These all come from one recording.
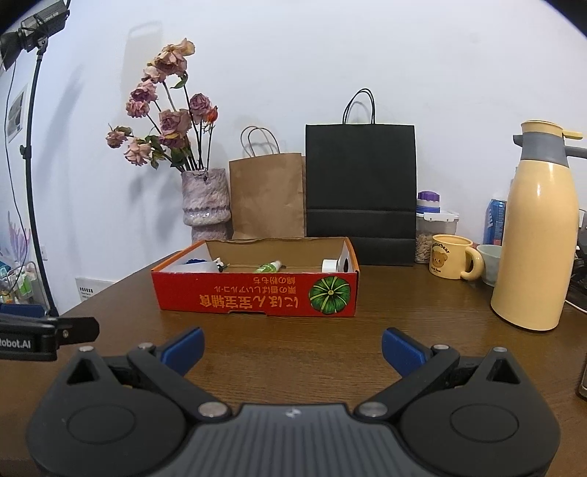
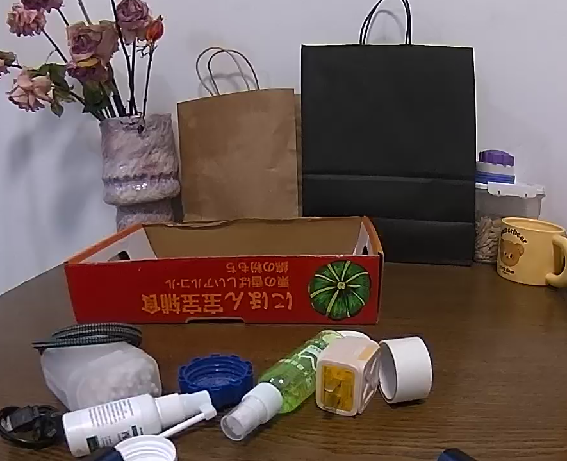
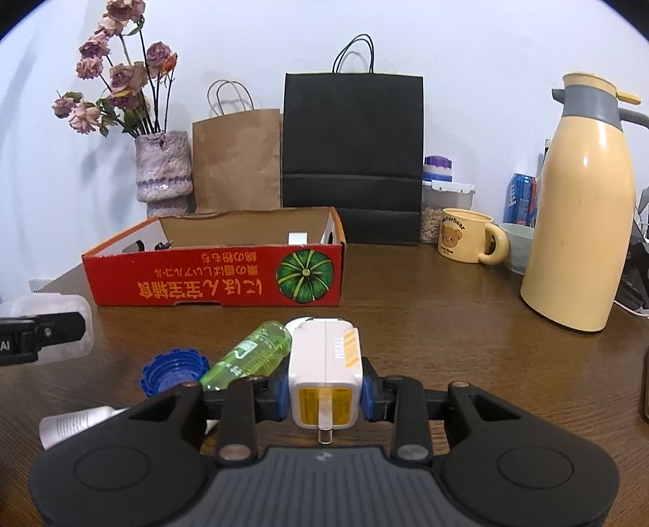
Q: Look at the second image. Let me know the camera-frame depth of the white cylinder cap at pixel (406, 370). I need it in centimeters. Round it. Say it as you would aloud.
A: Thirty centimetres
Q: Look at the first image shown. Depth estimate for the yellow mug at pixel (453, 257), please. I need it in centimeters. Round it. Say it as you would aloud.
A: Fifty centimetres
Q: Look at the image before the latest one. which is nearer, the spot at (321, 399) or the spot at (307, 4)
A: The spot at (321, 399)
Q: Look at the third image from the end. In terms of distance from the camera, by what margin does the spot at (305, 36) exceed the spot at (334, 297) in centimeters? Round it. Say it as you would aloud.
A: Nineteen centimetres
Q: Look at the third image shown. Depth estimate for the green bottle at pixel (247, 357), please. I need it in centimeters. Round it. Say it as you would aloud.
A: Twenty centimetres
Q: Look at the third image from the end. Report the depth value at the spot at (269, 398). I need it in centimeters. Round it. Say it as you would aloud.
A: Twenty-five centimetres
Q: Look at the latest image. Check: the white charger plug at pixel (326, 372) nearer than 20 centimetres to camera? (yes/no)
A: Yes
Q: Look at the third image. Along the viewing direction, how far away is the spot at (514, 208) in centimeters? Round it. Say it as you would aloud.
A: Fifty-eight centimetres
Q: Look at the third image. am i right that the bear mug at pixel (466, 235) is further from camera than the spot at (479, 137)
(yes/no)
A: No
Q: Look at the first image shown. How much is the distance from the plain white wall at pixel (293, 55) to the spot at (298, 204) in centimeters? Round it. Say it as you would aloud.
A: Forty-five centimetres
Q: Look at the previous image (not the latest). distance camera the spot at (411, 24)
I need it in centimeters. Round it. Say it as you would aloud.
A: Seventy-three centimetres
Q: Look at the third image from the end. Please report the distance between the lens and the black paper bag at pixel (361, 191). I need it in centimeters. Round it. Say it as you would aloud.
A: Fifty-nine centimetres
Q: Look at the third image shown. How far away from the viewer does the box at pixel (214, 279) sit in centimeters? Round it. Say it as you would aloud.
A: Thirty-one centimetres
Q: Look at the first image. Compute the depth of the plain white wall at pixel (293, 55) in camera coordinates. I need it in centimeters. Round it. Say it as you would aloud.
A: Sixty centimetres
